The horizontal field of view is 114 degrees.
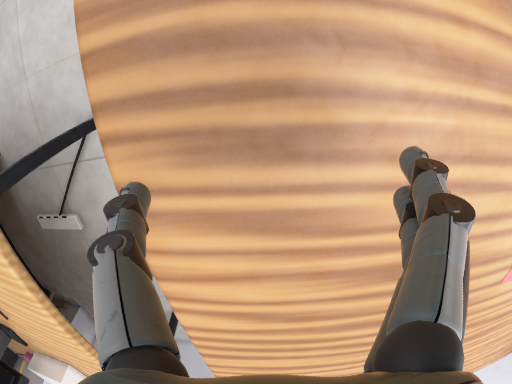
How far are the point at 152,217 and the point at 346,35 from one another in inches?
9.44

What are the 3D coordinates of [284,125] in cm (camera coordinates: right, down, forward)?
(2.2, -5.2, 19.6)

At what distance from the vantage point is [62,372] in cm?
72.9

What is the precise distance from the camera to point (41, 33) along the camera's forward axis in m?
0.724

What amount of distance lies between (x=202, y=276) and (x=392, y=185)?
0.230 m

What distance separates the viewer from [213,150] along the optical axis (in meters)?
0.208

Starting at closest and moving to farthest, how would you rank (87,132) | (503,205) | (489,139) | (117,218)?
(117,218), (489,139), (503,205), (87,132)

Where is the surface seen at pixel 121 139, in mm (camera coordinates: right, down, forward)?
(-120, -47, 205)

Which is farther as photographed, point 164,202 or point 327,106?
point 164,202

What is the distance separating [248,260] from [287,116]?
157 mm

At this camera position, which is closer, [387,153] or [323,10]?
[323,10]

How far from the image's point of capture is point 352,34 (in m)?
0.156

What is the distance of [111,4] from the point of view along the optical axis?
0.472ft

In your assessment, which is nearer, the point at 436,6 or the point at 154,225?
the point at 436,6

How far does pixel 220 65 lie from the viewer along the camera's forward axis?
173 millimetres

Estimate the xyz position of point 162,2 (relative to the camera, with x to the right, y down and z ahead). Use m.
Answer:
(-0.070, -0.141, 0.147)

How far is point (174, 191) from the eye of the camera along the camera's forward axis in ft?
0.755

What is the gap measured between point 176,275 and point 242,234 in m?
0.109

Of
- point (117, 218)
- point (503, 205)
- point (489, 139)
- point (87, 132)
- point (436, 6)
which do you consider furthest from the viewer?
point (87, 132)

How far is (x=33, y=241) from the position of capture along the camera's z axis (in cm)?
140.1

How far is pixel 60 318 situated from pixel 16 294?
16.0 centimetres

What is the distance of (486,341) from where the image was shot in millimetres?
469

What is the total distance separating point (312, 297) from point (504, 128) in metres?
0.306
